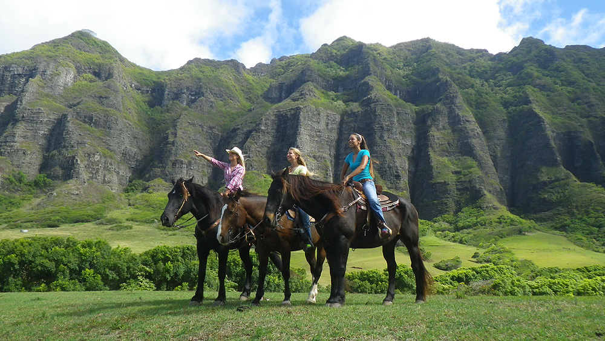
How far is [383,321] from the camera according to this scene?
5742mm

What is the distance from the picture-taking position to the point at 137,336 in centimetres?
548

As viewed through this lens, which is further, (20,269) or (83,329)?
(20,269)

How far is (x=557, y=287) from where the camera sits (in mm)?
12047

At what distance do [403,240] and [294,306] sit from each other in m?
3.30

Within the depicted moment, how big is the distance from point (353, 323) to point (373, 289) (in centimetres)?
1104

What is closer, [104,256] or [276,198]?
[276,198]

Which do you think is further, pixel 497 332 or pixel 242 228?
pixel 242 228

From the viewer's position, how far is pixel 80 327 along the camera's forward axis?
6305 mm

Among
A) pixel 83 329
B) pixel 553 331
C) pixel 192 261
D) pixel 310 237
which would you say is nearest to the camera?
pixel 553 331

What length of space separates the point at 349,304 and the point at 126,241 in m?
62.7

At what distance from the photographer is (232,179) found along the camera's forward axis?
971 centimetres

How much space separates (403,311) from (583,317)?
9.31 ft

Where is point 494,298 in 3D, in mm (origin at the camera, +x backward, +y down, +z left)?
(-9273, 3275, -4904)

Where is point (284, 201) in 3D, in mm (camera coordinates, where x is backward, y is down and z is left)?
(-7359, 625, 374)

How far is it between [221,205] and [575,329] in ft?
24.0

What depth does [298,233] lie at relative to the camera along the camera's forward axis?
854 cm

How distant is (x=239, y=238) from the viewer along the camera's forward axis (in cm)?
846

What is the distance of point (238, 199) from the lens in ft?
27.2

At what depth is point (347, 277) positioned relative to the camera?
59.3ft

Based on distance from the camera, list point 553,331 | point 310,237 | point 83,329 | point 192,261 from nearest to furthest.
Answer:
point 553,331
point 83,329
point 310,237
point 192,261

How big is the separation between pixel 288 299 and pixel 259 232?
1.66 m

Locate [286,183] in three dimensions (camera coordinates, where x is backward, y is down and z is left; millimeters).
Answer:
(-7426, 260, 328)
